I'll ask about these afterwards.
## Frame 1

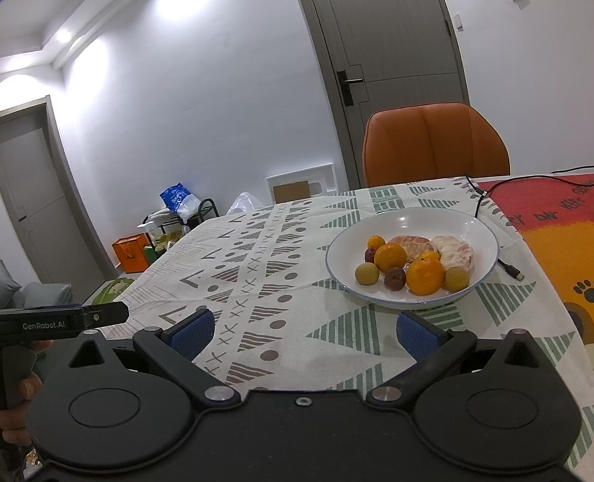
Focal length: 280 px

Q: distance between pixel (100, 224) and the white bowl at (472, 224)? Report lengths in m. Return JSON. {"result_m": 3.03}
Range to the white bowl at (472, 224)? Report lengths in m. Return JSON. {"result_m": 0.32}
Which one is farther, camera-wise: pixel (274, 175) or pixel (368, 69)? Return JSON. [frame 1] {"result": "pixel (274, 175)"}
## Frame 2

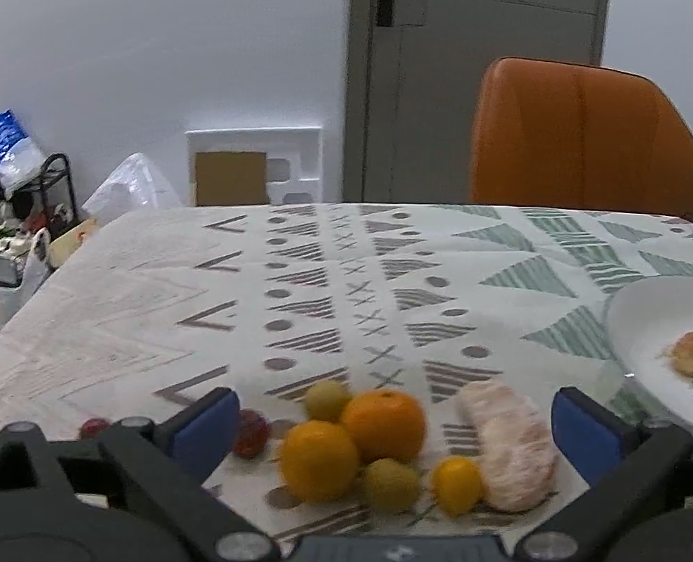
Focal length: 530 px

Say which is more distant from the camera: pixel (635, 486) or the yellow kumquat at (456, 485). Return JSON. {"result": "yellow kumquat at (456, 485)"}
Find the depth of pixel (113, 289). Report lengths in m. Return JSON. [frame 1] {"result_m": 2.26}
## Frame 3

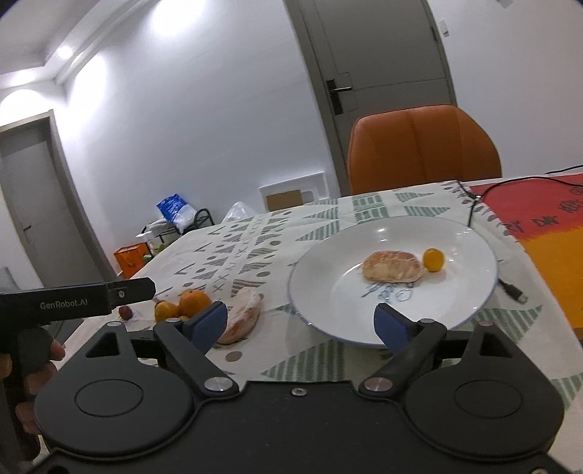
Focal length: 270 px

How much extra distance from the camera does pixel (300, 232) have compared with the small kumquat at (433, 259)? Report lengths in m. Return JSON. {"result_m": 0.21}
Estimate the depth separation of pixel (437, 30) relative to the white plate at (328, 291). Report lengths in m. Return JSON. {"result_m": 0.86}
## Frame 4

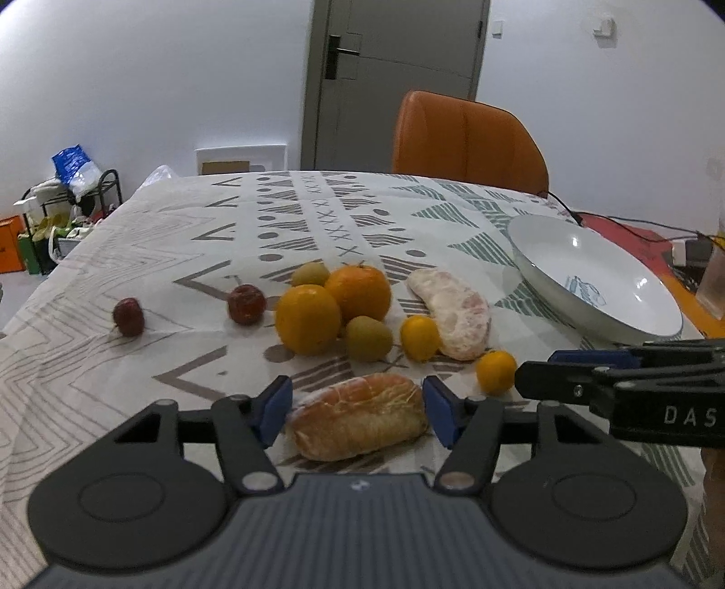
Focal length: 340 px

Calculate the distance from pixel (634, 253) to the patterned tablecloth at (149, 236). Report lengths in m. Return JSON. {"result_m": 0.72}
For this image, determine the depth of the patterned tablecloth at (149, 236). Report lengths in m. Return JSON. {"result_m": 0.28}
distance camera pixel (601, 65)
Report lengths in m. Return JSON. {"result_m": 0.70}
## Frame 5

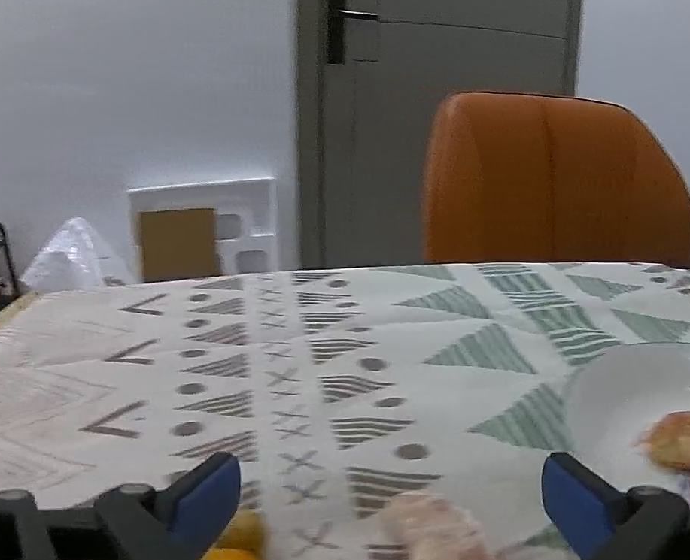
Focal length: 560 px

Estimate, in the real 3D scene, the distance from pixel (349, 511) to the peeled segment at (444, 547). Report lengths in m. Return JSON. {"result_m": 0.06}
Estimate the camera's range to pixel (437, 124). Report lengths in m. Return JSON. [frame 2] {"result_m": 1.69}
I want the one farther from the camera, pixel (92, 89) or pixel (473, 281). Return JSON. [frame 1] {"result": "pixel (92, 89)"}
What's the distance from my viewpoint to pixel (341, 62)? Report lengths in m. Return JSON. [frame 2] {"result_m": 1.59}
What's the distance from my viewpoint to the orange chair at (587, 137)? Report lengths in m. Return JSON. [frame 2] {"result_m": 0.80}
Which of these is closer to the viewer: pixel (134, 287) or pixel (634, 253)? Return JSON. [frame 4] {"result": "pixel (134, 287)"}
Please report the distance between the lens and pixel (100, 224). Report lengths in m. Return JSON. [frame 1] {"result_m": 2.38}
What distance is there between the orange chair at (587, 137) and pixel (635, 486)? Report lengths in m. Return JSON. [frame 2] {"result_m": 0.87}
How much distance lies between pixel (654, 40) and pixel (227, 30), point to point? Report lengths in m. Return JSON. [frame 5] {"result_m": 1.18}
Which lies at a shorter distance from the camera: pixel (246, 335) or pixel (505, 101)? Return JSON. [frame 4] {"result": "pixel (246, 335)"}
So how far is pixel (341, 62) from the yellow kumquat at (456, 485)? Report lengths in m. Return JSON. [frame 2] {"result_m": 1.58}
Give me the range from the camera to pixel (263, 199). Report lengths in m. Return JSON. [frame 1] {"result_m": 2.00}
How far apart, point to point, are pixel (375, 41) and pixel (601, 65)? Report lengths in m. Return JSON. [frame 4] {"result_m": 1.03}
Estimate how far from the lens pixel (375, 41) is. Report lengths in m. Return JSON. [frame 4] {"result_m": 1.26}
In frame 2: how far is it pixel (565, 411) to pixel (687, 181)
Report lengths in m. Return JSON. {"result_m": 0.86}
